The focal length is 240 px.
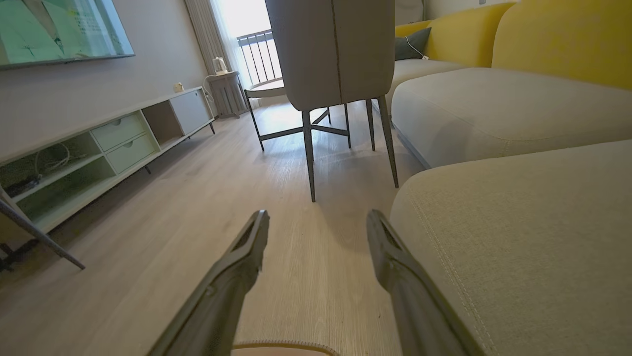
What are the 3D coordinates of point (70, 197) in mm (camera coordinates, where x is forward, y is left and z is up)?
(1356, 1417, -121)

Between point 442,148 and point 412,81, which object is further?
point 412,81

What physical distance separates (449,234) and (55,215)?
177.7 cm

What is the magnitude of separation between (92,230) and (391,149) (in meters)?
1.695

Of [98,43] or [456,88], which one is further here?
[98,43]

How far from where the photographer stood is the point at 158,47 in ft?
8.469

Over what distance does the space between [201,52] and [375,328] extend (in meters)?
3.923

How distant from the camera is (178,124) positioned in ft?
7.033

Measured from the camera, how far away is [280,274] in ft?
2.563

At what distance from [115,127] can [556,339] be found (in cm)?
209.0

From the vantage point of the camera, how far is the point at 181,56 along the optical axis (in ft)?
9.724

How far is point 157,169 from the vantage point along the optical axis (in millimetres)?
2089

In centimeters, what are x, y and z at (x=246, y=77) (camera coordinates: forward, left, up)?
(365.9, 103.7, 149.9)

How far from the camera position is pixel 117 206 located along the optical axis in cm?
157.5

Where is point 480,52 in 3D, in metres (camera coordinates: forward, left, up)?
(1.544, -1.086, 0.813)

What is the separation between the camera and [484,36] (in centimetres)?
150.5

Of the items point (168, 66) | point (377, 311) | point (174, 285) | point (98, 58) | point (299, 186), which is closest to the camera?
point (377, 311)

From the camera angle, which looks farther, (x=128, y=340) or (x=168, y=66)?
(x=168, y=66)

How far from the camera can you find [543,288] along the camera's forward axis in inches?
8.99

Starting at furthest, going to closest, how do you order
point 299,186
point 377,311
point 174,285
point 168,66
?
point 168,66 → point 299,186 → point 174,285 → point 377,311

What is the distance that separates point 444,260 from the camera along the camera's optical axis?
1.030 ft

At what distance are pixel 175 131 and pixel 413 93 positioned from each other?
2014 mm

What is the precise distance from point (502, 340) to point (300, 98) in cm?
88.0
